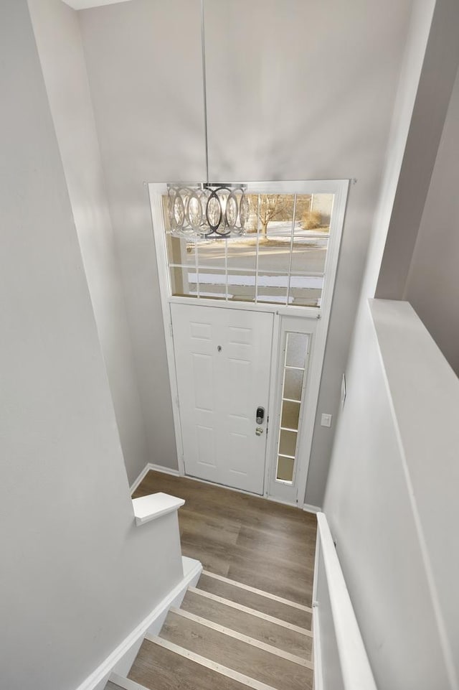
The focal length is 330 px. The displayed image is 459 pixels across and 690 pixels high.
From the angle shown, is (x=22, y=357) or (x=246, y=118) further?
(x=246, y=118)

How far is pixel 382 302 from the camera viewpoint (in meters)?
1.68

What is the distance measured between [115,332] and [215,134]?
6.33 ft

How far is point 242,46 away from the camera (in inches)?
86.3

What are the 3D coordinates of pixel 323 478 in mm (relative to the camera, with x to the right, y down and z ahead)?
(967, 1368, 3363)

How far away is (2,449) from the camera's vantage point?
0.81m

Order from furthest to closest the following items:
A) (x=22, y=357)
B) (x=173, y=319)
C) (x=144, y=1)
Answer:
(x=173, y=319) > (x=144, y=1) > (x=22, y=357)

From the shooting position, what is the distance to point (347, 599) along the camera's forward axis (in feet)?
3.64

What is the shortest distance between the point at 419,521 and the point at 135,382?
3364 millimetres

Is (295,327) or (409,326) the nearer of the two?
(409,326)

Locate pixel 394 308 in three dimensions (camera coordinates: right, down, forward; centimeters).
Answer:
(80, -18, 158)

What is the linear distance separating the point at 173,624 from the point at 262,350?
2.10 meters

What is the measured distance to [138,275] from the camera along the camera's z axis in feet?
10.3

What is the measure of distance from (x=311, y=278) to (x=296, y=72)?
140 centimetres

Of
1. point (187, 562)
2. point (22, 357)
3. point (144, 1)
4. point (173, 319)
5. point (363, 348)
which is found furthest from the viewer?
point (173, 319)

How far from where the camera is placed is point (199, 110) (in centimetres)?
243

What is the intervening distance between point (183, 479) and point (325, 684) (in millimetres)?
2923

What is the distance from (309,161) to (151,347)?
223cm

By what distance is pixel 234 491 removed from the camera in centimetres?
386

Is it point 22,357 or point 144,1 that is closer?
point 22,357

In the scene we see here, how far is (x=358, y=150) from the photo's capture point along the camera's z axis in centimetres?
224

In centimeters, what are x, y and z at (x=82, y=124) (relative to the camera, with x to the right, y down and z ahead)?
(-114, -170, 254)

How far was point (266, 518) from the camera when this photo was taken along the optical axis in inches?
139
